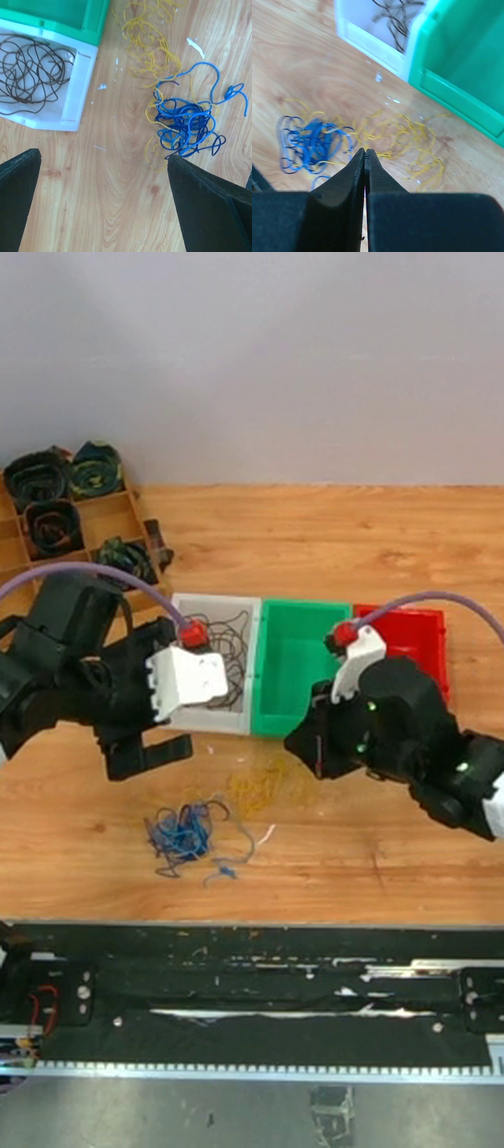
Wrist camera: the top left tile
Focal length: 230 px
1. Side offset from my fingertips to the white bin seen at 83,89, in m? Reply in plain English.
The off-center distance of the white bin seen at 83,89 from the gripper centerline is 0.030 m to the left.
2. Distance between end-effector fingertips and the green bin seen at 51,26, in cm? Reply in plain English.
Measured from the fingertips, the green bin seen at 51,26 is 18.6 cm away.
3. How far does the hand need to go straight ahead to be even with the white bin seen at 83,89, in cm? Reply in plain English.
Along the tool axis, the white bin seen at 83,89 sits beyond the tool tip by 15.7 cm.
